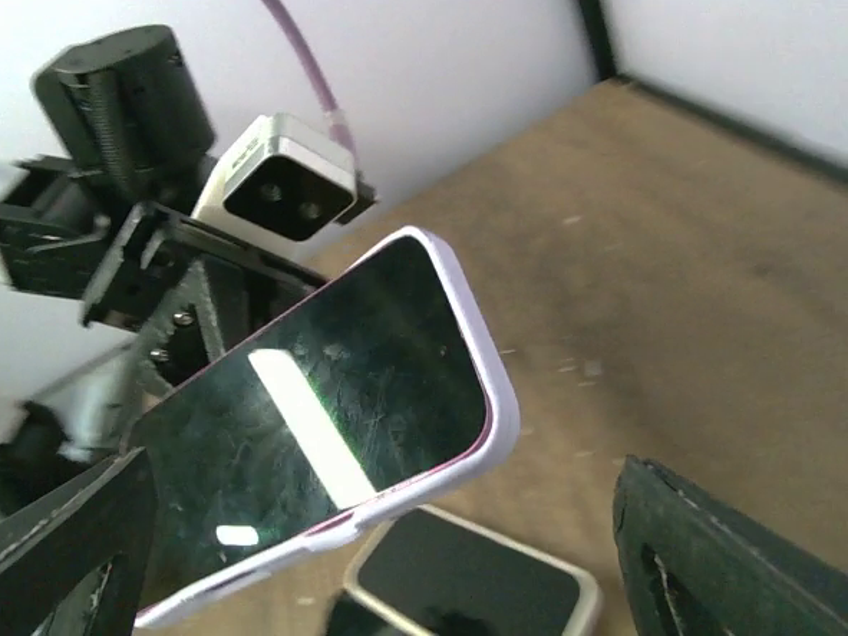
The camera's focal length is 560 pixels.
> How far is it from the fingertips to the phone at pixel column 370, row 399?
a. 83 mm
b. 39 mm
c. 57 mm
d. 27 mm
c
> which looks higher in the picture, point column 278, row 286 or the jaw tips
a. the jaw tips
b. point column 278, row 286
b
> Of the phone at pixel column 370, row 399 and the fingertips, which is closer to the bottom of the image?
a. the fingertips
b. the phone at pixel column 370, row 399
a
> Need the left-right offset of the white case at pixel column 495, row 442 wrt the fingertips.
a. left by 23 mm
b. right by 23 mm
b
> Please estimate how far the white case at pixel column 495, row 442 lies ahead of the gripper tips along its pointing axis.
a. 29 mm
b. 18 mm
a
